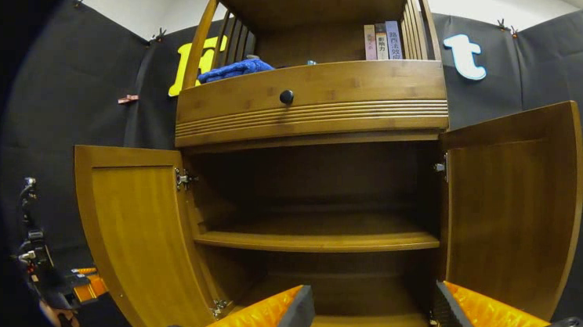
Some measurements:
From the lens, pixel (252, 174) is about 35.1 in away.
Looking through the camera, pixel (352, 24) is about 31.4 in away.
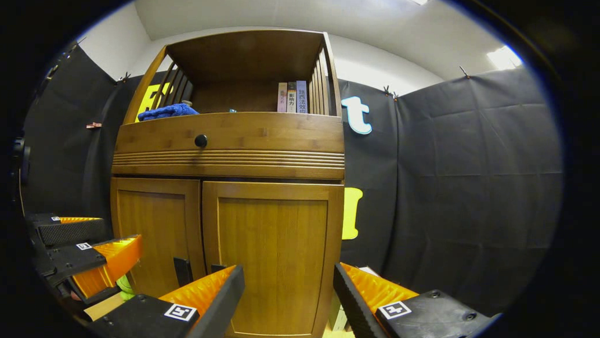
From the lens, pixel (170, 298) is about 2.4 in away.
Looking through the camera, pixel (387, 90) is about 48.9 in away.
